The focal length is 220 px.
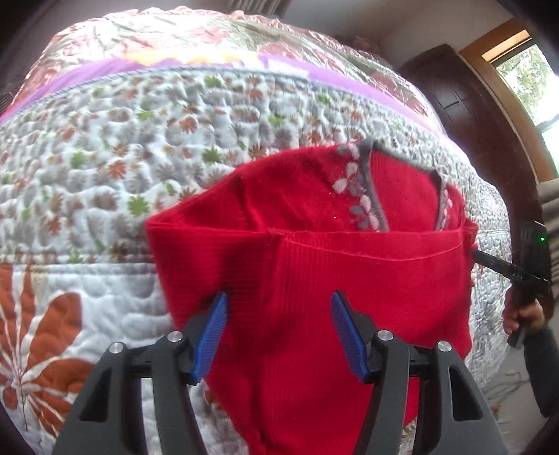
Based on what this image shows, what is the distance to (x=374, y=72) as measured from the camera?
73.4cm

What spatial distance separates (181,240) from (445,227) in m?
0.32

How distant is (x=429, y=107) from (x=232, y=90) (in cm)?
119.7

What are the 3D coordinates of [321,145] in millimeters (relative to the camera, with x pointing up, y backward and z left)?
(72, -153, -33)

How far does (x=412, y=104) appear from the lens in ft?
2.38

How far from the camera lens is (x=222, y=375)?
11.2cm

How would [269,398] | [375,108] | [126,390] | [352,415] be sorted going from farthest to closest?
[375,108] → [352,415] → [269,398] → [126,390]

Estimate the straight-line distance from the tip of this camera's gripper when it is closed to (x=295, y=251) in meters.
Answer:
0.03

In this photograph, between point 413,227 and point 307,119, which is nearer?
point 307,119

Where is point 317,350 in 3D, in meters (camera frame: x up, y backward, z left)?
(-0.077, -0.133, -0.026)

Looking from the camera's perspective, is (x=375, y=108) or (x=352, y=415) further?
(x=375, y=108)

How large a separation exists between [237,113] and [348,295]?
157 mm

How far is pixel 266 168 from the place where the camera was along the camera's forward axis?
0.14 metres

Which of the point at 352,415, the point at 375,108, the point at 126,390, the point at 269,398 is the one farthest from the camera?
the point at 375,108

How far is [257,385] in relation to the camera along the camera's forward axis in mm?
118

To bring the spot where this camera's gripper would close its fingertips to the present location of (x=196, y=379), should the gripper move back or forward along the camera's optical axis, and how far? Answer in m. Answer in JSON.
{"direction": "back", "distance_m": 0.071}

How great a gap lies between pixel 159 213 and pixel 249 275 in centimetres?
6.6

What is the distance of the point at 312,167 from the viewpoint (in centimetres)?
15.0

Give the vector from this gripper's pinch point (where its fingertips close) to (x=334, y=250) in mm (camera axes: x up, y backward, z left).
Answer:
(26, -18, -40)

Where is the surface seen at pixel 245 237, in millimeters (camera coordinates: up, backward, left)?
(1, -122, 19)

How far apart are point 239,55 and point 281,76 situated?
0.186ft

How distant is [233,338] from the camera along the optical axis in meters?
0.12

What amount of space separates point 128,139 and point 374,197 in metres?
0.20

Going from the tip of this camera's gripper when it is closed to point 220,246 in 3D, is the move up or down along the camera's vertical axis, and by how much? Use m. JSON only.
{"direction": "up", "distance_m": 0.030}

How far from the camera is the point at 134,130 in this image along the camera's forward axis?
0.352 feet

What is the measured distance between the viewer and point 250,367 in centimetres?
11.9

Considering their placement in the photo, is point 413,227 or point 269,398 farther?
point 413,227
